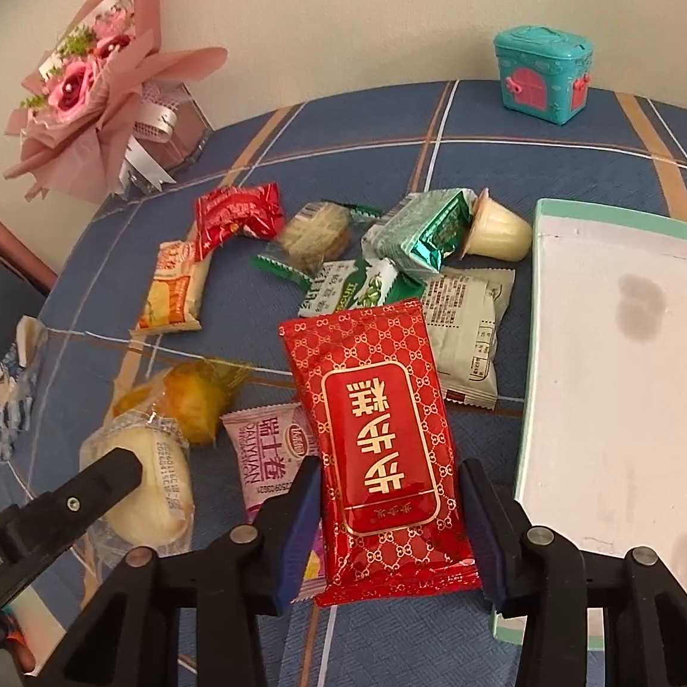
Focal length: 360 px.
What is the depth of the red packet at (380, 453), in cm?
12.0
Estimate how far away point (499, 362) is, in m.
0.19
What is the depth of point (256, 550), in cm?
7.1
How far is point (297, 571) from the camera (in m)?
0.08
